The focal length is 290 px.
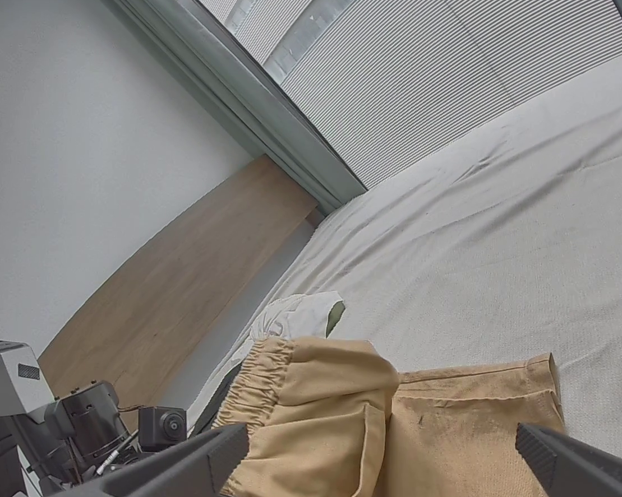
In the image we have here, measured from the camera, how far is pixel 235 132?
1507 mm

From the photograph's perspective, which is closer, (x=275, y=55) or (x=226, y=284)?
(x=226, y=284)

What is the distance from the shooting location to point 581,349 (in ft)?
0.505

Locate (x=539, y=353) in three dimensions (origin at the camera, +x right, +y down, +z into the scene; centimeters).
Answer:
(19.1, 8.7, 18.6)

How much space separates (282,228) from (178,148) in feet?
2.082

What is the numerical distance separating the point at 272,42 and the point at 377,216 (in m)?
1.069

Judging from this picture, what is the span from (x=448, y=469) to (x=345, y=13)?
144.0 centimetres

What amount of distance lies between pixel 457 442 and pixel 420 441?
0.121ft

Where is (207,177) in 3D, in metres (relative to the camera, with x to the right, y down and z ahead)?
(-0.497, -0.336, 1.391)

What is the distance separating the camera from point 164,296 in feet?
3.350

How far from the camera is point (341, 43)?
3.684ft

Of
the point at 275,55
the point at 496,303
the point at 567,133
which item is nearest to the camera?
the point at 496,303

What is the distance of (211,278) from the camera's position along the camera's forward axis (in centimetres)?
113.3

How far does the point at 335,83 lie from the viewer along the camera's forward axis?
1247 millimetres

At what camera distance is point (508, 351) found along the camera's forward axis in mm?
214

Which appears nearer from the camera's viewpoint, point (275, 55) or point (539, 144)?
point (539, 144)

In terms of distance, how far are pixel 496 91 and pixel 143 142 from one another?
4.900 feet

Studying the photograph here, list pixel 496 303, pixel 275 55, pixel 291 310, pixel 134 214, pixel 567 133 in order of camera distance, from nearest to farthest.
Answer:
pixel 496 303, pixel 567 133, pixel 291 310, pixel 134 214, pixel 275 55

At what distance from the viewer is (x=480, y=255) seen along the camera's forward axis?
0.352 metres

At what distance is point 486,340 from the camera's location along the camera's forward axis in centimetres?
24.5

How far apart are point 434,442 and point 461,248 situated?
0.961 feet

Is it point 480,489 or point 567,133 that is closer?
point 480,489

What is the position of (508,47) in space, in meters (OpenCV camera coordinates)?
(0.656, -0.757, 0.783)
